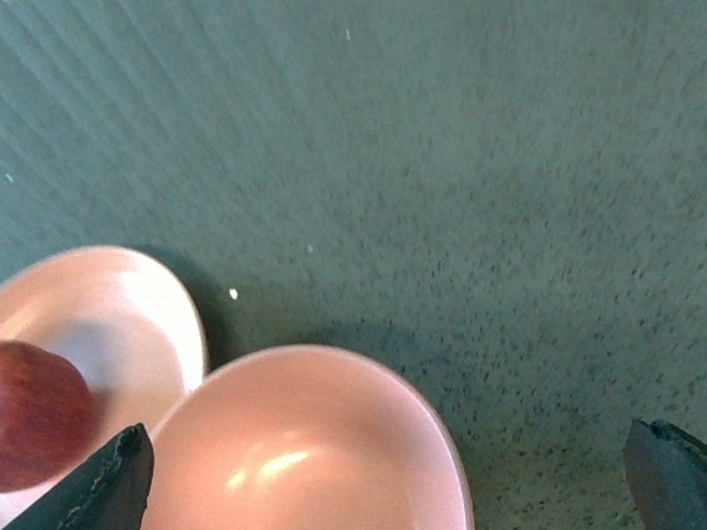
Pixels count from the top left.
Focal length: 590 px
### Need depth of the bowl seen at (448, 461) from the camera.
190 mm.

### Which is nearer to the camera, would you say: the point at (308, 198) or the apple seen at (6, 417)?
The apple seen at (6, 417).

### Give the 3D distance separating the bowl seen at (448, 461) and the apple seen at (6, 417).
199 mm.

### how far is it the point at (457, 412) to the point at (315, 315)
90 mm.

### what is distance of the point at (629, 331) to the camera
249 mm.

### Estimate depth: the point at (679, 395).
230 mm.

